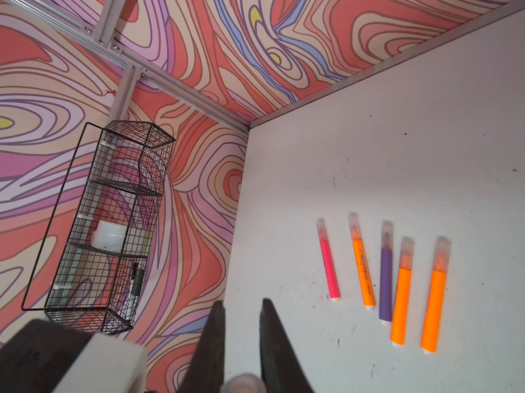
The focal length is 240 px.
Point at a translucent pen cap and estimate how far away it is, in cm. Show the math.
Pixel: (353, 221)
Opposite edges: (352, 213), (356, 239)
Size in pixels = √((356 − 352)² + (239 − 213)²) = 26 px
Physical size ≈ 4.4 cm
Distance = focal length × physical size / size in pixels = 240 × 4.4 / 26 = 40.6 cm
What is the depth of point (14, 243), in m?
0.460
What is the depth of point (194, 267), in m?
0.682
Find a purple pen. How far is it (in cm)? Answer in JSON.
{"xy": [388, 227], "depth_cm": 38.8}
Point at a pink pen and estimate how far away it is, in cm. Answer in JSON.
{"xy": [334, 292], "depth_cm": 42.0}
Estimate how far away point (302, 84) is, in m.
0.618
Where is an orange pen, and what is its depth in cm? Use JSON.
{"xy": [431, 327], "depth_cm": 31.2}
